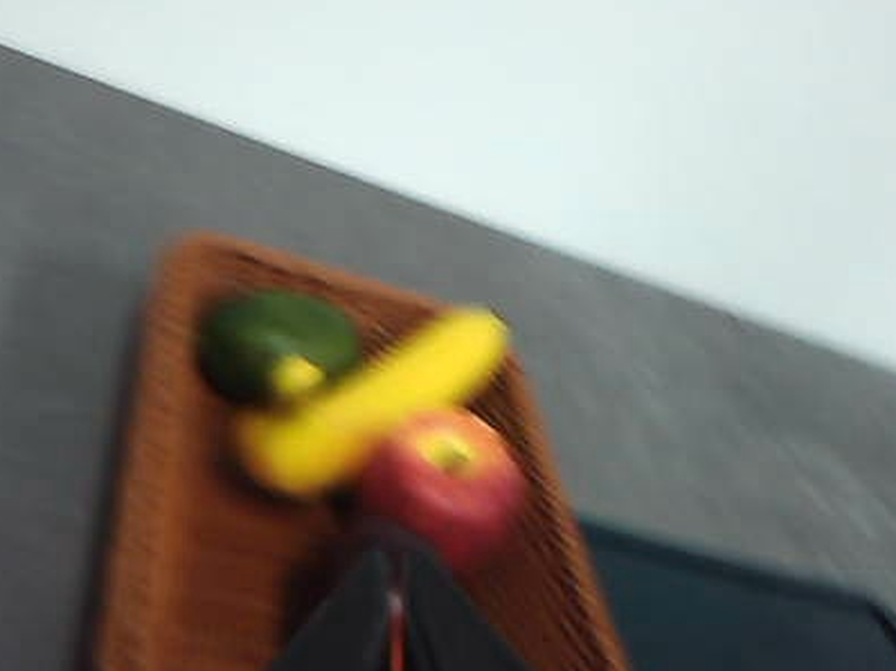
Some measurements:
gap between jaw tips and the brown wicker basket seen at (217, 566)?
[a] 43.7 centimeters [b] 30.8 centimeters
b
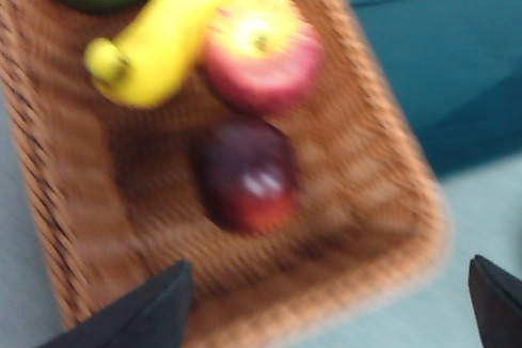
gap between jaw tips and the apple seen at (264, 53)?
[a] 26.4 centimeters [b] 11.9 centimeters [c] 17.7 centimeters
c
